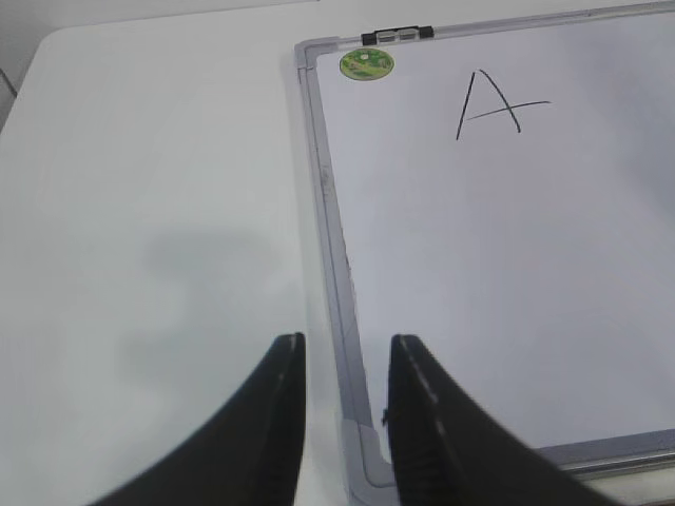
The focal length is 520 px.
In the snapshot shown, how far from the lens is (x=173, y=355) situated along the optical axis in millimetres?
340

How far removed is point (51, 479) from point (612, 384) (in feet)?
1.085

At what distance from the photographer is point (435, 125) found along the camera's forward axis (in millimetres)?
466

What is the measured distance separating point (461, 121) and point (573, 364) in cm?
23.5

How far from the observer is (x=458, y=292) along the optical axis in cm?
35.8

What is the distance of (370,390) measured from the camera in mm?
318

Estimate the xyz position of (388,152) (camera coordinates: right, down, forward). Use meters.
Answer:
(0.044, -0.072, 0.448)

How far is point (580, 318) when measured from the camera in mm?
341

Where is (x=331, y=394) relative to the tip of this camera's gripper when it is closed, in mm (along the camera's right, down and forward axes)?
(-6, 62, 199)

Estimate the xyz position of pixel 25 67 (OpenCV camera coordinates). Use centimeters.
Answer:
(-37.1, -20.0, 62.4)

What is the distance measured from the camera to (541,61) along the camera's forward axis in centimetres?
51.5

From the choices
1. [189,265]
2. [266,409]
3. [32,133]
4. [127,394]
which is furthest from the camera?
[32,133]

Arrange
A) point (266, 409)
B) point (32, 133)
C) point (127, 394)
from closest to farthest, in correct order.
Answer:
point (266, 409) < point (127, 394) < point (32, 133)

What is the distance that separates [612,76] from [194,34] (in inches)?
17.10

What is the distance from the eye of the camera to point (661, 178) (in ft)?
1.355

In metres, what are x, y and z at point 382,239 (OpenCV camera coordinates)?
(0.034, 0.003, 0.390)

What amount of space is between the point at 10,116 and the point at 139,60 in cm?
13.7

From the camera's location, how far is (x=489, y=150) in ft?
1.452

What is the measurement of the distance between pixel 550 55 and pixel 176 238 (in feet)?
1.314

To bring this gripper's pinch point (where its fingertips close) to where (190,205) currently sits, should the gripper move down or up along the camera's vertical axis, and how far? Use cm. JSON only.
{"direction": "up", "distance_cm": 6.0}

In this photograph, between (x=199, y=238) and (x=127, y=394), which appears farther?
(x=199, y=238)

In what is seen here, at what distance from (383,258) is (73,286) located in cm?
22.6

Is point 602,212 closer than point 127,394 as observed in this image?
No

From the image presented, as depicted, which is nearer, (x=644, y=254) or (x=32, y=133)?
(x=644, y=254)

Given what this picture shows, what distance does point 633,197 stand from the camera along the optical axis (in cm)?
40.2

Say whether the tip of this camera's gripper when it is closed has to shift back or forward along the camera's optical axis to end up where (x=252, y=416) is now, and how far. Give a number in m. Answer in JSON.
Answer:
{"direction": "back", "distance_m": 0.038}

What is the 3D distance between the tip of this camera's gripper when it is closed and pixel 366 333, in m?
0.224
